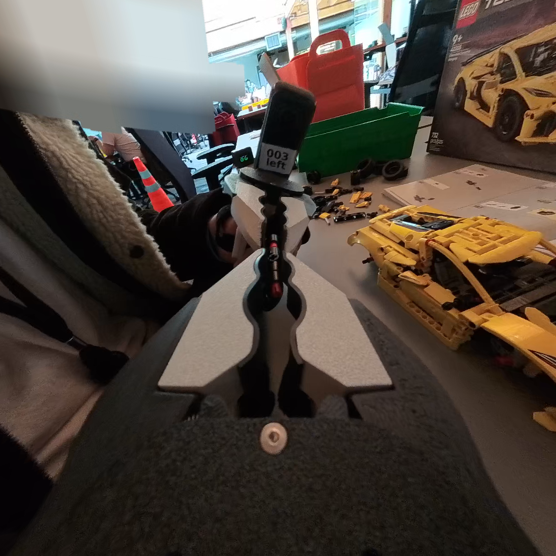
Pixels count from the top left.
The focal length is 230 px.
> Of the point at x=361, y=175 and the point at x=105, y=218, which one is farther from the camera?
point at x=361, y=175
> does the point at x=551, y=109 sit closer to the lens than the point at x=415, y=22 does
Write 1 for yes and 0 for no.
1
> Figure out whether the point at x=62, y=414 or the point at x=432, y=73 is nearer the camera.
point at x=62, y=414
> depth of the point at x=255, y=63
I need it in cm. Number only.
477.3
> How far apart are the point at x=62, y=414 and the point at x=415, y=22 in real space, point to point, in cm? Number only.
195.7
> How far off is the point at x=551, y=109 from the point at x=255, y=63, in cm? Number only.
611.5
